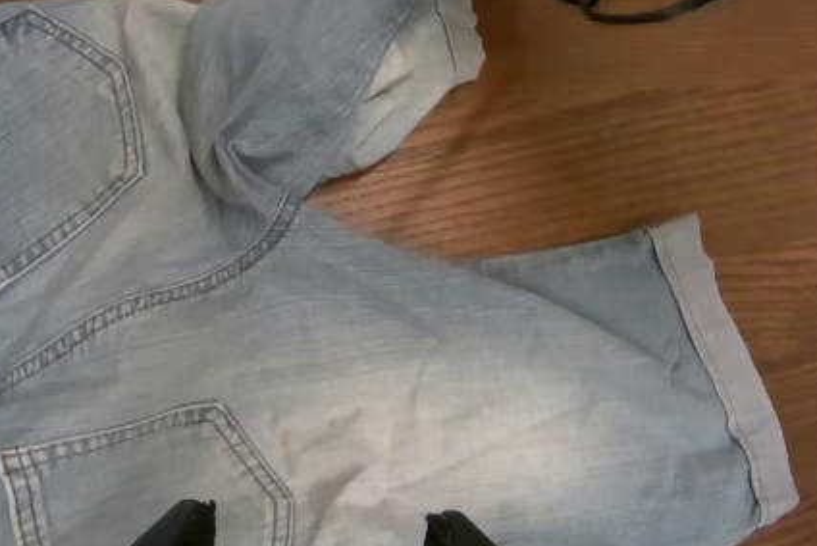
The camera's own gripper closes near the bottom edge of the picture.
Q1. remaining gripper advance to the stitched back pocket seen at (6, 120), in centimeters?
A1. About 29.0 cm along the axis.

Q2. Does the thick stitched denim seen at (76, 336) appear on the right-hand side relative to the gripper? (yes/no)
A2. no

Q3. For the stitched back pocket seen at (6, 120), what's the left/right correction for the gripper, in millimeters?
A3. It comes to 179 mm to the left.

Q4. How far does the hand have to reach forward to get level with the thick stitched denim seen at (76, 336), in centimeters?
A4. Something like 22.5 cm.

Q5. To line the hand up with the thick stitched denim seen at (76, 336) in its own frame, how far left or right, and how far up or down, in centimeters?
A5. Go 13.3 cm to the left and 8.8 cm down.

